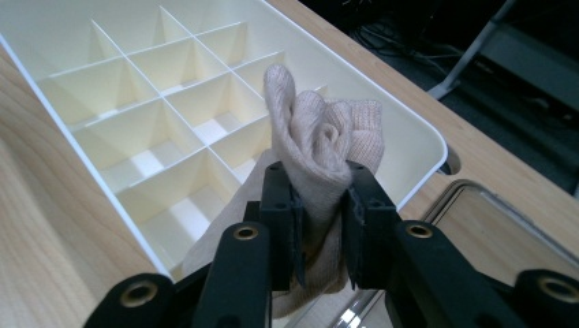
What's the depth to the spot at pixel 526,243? ~26.5 cm
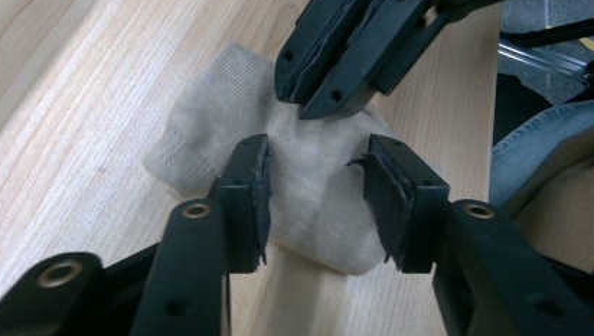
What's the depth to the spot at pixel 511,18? ~99.5 cm
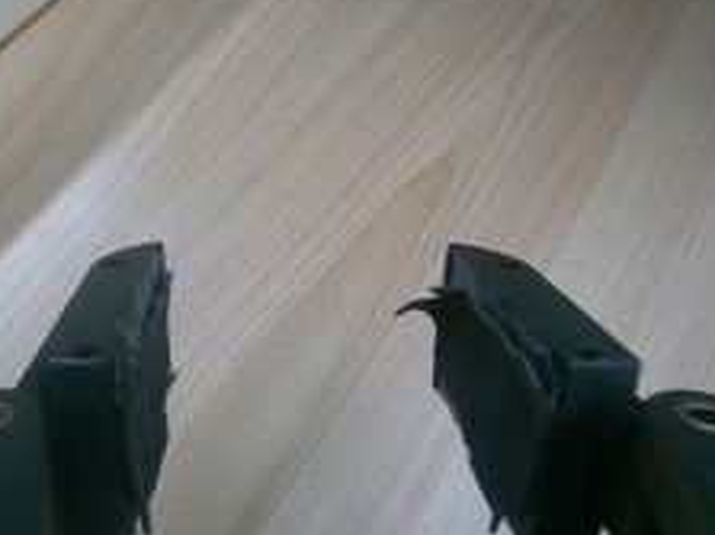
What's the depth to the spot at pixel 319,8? ~22.2 cm
